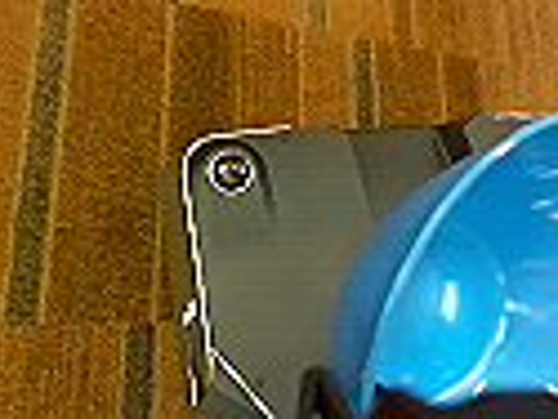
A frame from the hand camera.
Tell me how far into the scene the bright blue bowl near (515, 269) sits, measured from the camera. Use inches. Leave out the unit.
7.3
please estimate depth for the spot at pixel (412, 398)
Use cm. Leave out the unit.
9.9
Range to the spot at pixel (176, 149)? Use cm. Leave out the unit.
76.7
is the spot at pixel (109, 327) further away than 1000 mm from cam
No.
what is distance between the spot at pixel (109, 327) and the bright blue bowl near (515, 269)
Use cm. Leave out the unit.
65.9
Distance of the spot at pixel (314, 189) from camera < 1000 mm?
Yes.
